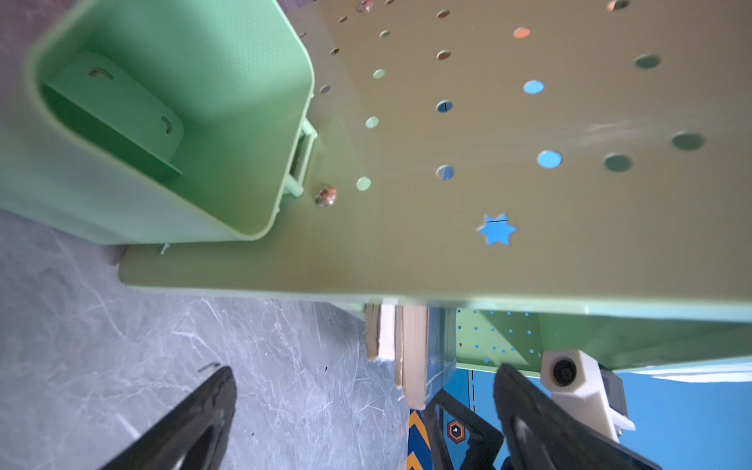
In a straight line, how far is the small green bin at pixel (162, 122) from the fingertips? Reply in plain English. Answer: Straight-line range from the fingertips to the small green bin at pixel (162, 122): 17.4 cm.
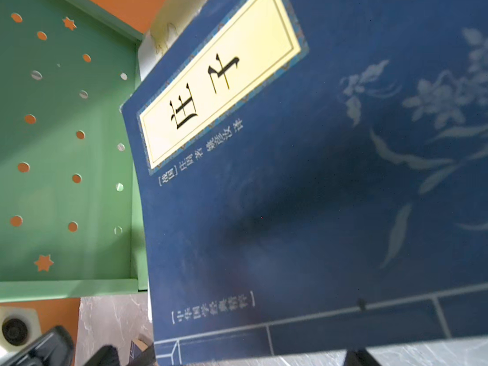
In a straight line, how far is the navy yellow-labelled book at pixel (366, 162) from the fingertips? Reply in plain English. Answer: Straight-line range from the fingertips to the navy yellow-labelled book at pixel (366, 162): 7.1 cm.
